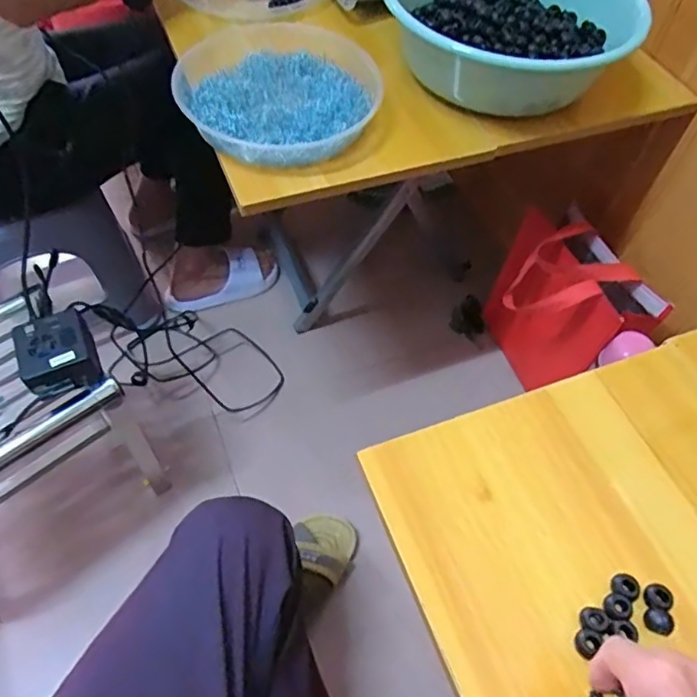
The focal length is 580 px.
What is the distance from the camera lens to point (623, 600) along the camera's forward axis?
0.386m

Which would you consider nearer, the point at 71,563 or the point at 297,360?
the point at 71,563

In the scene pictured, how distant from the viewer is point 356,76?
2.235 feet

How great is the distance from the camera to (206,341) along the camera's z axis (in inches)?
40.19

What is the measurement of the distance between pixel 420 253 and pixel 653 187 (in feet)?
1.307

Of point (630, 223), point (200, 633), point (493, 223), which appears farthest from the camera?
point (493, 223)

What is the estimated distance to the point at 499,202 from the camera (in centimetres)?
100.4

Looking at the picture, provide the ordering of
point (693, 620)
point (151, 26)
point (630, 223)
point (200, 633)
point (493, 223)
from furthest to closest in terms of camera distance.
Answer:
point (493, 223), point (630, 223), point (151, 26), point (200, 633), point (693, 620)

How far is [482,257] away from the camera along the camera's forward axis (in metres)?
1.082

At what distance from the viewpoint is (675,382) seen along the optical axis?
1.627ft

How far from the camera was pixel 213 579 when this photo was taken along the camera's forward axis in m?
0.526

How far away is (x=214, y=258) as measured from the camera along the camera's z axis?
1094 mm

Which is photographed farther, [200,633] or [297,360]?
[297,360]

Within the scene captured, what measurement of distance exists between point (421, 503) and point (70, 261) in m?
0.972

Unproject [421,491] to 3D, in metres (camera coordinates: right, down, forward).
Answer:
(0.055, 0.107, 0.434)

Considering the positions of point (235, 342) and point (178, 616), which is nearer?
point (178, 616)

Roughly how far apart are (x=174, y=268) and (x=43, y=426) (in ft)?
1.530

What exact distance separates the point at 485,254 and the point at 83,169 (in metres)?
0.683

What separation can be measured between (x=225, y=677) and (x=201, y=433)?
1.703 ft

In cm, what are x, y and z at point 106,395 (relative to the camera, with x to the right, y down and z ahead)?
(-28.7, 5.5, 69.2)

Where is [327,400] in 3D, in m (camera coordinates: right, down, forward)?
(-0.038, 0.091, 1.021)

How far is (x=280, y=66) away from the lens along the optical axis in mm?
694

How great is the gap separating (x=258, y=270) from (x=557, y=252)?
55.6cm
